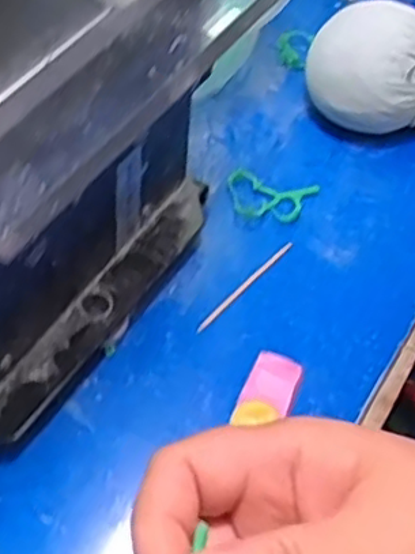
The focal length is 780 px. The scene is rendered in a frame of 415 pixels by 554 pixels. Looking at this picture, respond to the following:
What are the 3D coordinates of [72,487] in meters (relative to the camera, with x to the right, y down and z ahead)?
(-0.047, 0.074, 0.275)

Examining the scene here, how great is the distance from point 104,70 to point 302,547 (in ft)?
0.400

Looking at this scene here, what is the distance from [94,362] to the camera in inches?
11.99

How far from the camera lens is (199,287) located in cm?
32.7

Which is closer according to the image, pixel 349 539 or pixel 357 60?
pixel 349 539

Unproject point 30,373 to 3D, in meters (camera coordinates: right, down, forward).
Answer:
(-0.064, 0.035, 0.283)

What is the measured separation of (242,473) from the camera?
210 millimetres

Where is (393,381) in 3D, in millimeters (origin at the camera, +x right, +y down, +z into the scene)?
(74, 41, 314)

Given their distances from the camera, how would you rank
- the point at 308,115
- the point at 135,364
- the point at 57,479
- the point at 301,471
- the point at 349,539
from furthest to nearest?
the point at 308,115
the point at 135,364
the point at 57,479
the point at 301,471
the point at 349,539

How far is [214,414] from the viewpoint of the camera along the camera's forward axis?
0.295m

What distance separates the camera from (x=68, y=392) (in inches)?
11.65

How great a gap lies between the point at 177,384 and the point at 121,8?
154 millimetres

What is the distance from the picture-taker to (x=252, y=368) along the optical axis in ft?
1.008

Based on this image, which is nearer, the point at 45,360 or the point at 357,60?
the point at 45,360

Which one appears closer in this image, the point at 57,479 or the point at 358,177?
the point at 57,479

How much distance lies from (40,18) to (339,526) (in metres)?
0.143

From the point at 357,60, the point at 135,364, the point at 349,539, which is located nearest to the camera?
the point at 349,539

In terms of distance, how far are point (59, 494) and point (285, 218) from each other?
0.152 metres

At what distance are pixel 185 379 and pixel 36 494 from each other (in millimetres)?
69

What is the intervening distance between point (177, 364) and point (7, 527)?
85 mm

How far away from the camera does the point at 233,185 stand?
35.6 centimetres

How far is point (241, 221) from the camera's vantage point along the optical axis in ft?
1.141

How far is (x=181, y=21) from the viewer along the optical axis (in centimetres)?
18.4
